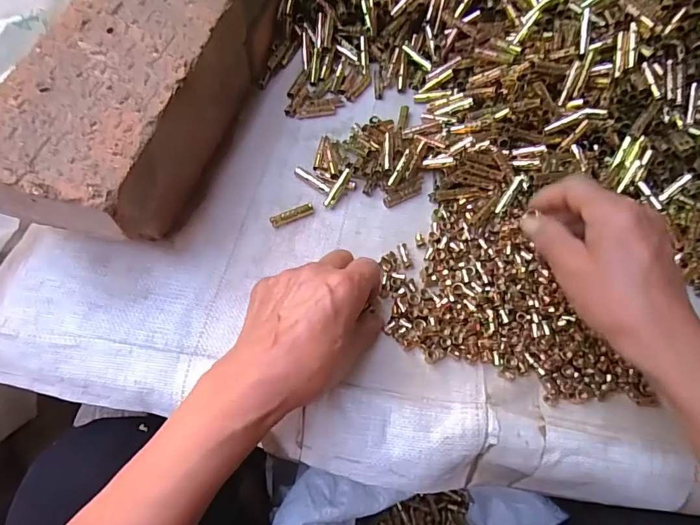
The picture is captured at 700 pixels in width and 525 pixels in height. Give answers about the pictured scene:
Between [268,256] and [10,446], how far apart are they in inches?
16.59

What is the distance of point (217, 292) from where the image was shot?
0.339 meters

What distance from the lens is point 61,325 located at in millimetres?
314

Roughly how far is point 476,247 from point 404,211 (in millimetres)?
73

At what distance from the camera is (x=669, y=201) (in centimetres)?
37.9

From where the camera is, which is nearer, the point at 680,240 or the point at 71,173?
the point at 71,173

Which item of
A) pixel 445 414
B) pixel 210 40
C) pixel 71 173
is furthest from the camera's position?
pixel 210 40

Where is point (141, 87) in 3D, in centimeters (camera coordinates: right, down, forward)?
(-14.8, -12.4, 30.2)

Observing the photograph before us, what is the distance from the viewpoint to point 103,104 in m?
0.291

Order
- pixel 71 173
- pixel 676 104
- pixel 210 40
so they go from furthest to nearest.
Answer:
1. pixel 676 104
2. pixel 210 40
3. pixel 71 173

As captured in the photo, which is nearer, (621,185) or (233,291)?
(233,291)

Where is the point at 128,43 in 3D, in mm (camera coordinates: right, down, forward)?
(-166, -163, 319)

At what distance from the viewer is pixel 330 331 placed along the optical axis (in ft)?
0.845

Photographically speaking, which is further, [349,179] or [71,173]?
[349,179]

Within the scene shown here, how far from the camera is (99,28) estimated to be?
1.059 ft

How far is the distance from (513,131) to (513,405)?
24.2 centimetres

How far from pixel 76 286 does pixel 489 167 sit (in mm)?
363

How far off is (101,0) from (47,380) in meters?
0.294

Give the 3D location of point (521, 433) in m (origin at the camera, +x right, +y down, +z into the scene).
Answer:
(0.124, 0.123, 0.308)

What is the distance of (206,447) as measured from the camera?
0.213m

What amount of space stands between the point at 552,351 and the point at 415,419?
4.69 inches

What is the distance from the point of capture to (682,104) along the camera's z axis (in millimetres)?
385

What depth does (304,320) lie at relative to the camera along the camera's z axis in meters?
0.258
